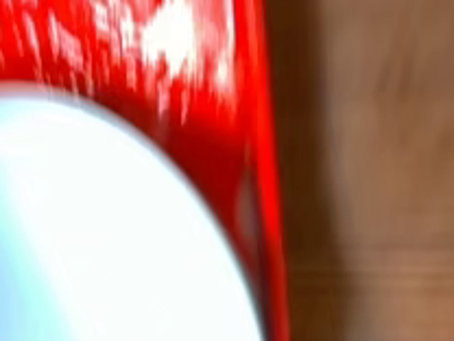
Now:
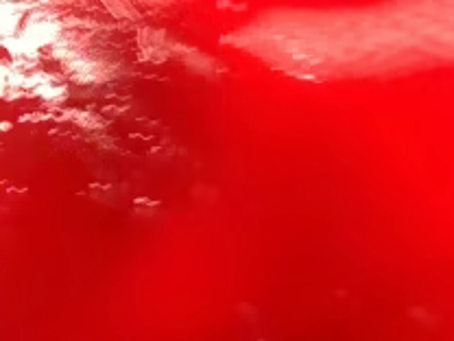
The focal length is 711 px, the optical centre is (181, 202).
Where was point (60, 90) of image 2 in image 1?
out of view
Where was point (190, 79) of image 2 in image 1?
out of view
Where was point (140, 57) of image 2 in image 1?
out of view
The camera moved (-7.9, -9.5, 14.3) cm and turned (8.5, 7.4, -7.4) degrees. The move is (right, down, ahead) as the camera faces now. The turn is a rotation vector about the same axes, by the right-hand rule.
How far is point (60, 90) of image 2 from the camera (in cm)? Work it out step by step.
Match in image 1: out of view, so can't triangulate
Depth by eye ≈ 9.8 cm
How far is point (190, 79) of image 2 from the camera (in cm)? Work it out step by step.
Match in image 1: out of view, so can't triangulate
Depth by eye ≈ 9.1 cm
